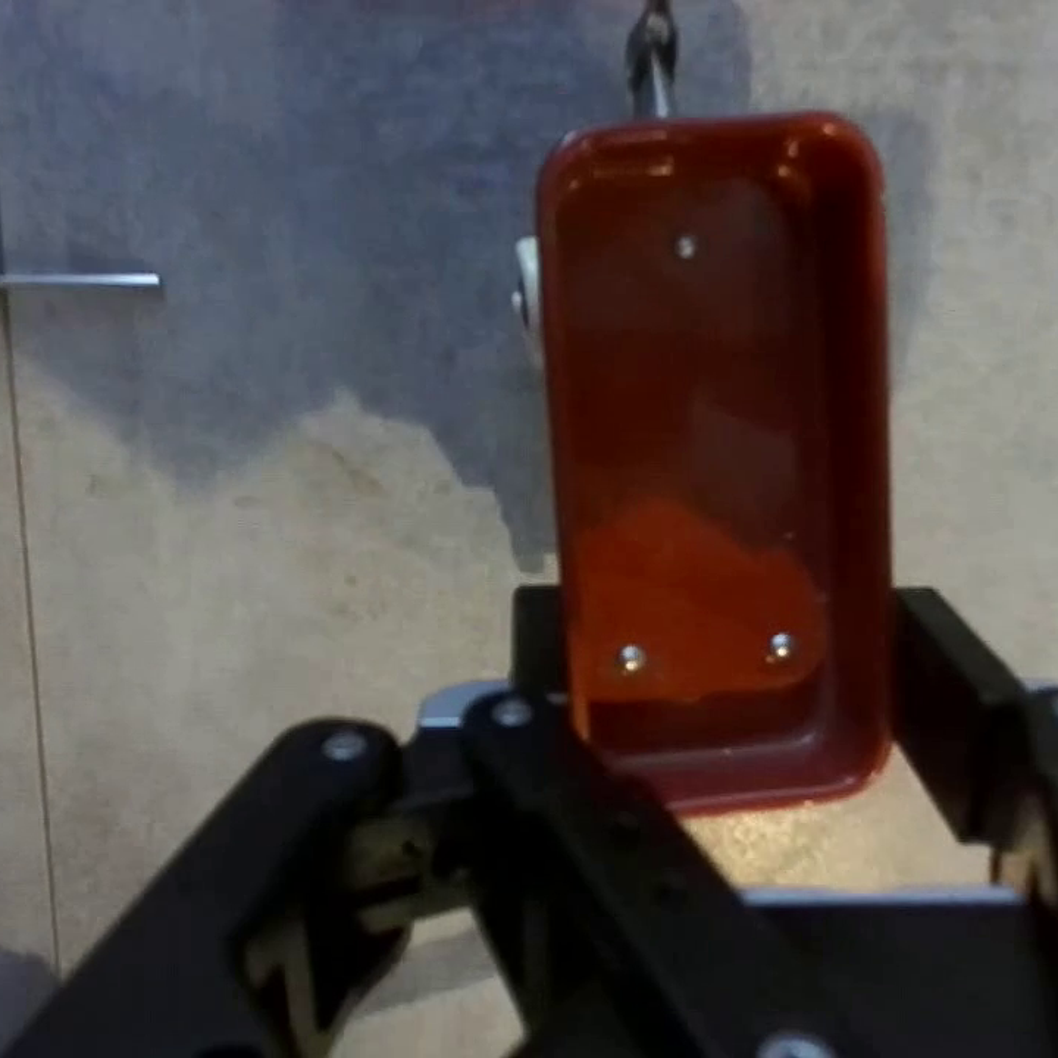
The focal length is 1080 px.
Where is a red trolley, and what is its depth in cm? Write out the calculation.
Pixel: (719, 441)
Edge pixels: (707, 119), (726, 811)
Size in the image = √((726 − 707)² + (811 − 119)²) = 692 px
Actual size ≈ 10.2 cm
Depth = focal length × actual size / size in the image = 1080 × 10.2 / 692 = 15.9 cm
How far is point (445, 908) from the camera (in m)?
0.120
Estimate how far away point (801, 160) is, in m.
0.152
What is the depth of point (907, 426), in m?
0.209
